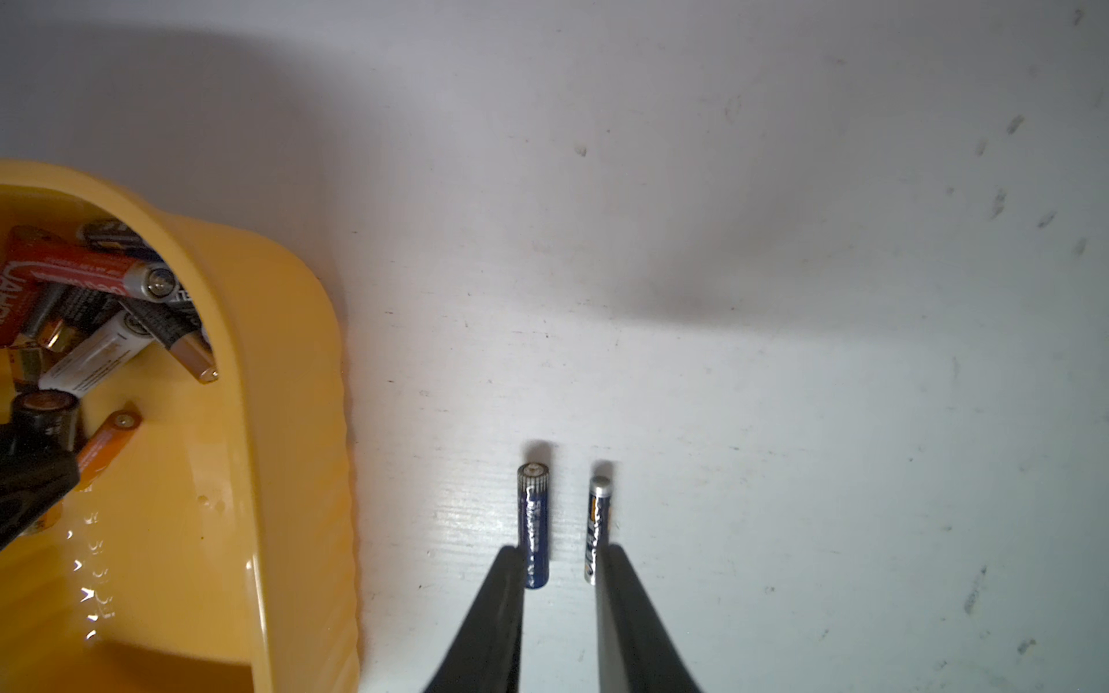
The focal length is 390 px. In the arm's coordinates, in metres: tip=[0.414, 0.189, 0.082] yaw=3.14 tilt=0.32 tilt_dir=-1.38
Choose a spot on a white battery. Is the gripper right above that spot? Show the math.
White battery: pixel (113, 345)
Where the gripper would land: (565, 449)
Offset right in the image ≈ -0.178 m
Offset up in the image ≈ 0.041 m
Image right, in the arm's axes = (cos(yaw), sin(yaw)) = (cos(3.14), sin(3.14)) = (-1.000, 0.002)
Image up, in the arm's axes = (-sin(yaw), cos(yaw)) = (-0.002, -1.000)
Move = offset right × image right + offset up × image up = -0.178 × (-1.000, 0.002) + 0.041 × (-0.002, -1.000) = (0.178, -0.041) m
Goal = tip + move = (0.414, 0.189) + (0.178, -0.041) = (0.592, 0.148) m
Distance to move = √(0.178² + (-0.041)²) = 0.183 m
Lined up (within 0.02 m)? 0.183 ≥ 0.02, so no
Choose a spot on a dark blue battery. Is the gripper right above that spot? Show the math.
Dark blue battery: pixel (533, 474)
Where the gripper would land: (565, 449)
Offset right in the image ≈ -0.012 m
Offset up in the image ≈ -0.006 m
Image right, in the arm's axes = (cos(yaw), sin(yaw)) = (cos(3.14), sin(3.14)) = (-1.000, 0.002)
Image up, in the arm's axes = (-sin(yaw), cos(yaw)) = (-0.002, -1.000)
Move = offset right × image right + offset up × image up = -0.012 × (-1.000, 0.002) + (-0.006) × (-0.002, -1.000) = (0.012, 0.006) m
Goal = tip + move = (0.414, 0.189) + (0.012, 0.006) = (0.426, 0.195) m
Distance to move = √(0.012² + 0.006²) = 0.013 m
Lined up (within 0.02 m)? 0.013 < 0.02, so yes
